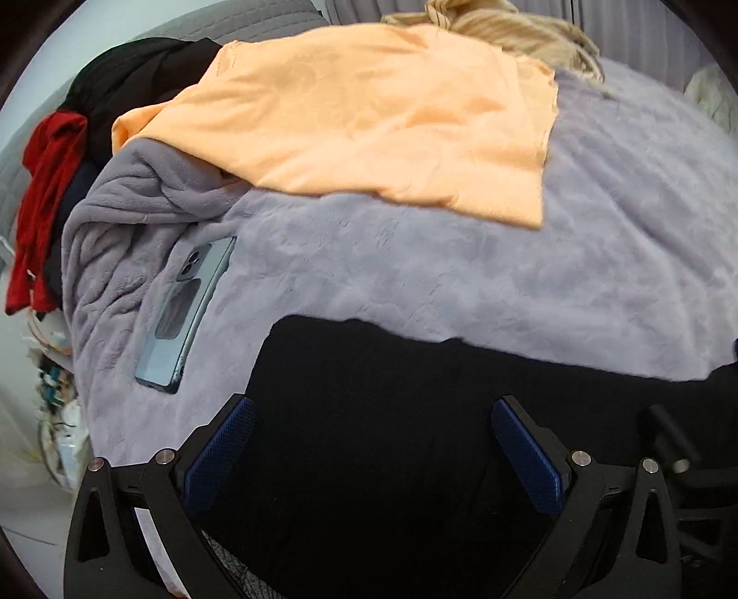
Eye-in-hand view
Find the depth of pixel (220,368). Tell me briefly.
6 inches, roughly.
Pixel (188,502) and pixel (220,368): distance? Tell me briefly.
approx 5 inches
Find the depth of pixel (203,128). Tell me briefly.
8 inches.
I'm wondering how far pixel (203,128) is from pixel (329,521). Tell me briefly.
Straight line: 13 inches.
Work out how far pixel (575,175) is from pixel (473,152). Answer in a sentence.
It comes to 4 inches.
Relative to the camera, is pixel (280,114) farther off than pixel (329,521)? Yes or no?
yes
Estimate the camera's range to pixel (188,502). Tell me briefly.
Roughly 2 inches from the viewpoint.
